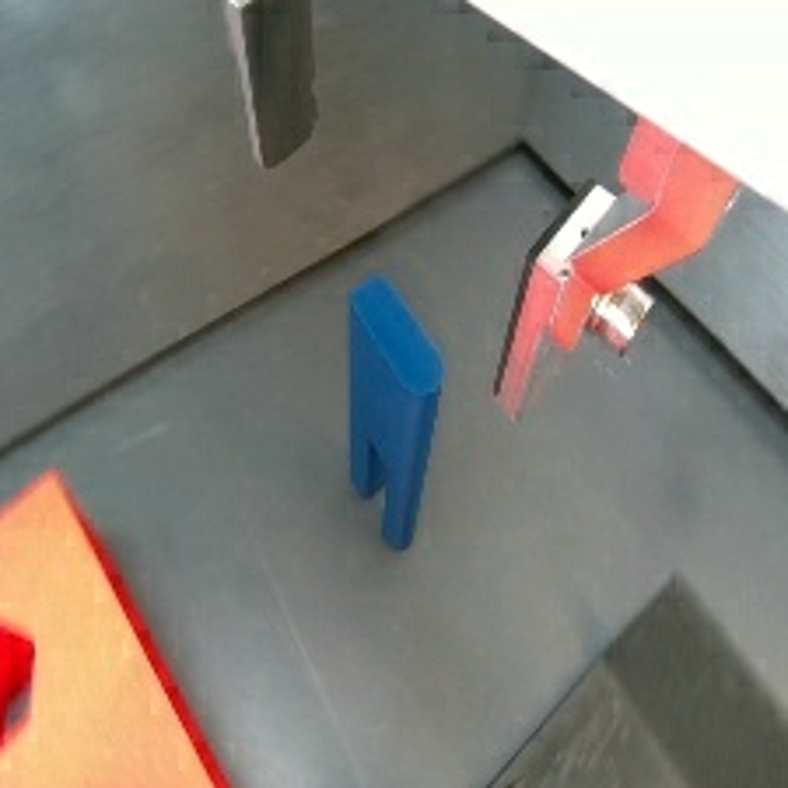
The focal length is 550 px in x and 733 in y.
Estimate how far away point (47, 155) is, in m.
0.254
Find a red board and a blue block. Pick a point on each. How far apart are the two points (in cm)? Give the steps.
Red board: pixel (33, 597), depth ≈ 18.7 cm
Blue block: pixel (394, 365), depth ≈ 17.3 cm
Gap in the image plane ≈ 13.8 cm
Depth gap = 18.7 - 17.3 = 1.4 cm
Total distance = √(gap in the image plane² + depth gap²) = √(13.8² + 1.4²) = 13.9 cm
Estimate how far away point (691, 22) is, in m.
0.061
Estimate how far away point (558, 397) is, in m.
0.289
